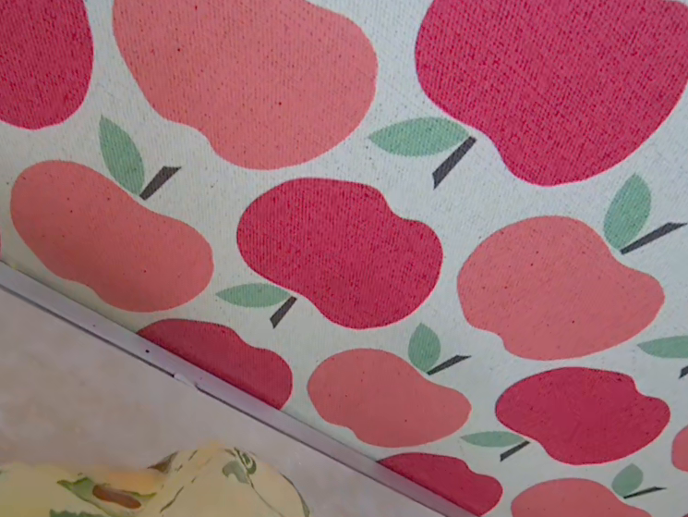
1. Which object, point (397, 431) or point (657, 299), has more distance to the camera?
Point (397, 431)
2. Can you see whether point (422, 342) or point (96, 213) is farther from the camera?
Point (422, 342)
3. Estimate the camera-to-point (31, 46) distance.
Roughly 409 mm
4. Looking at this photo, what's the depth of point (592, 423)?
Roughly 717 mm
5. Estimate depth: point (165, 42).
Roughly 415 mm
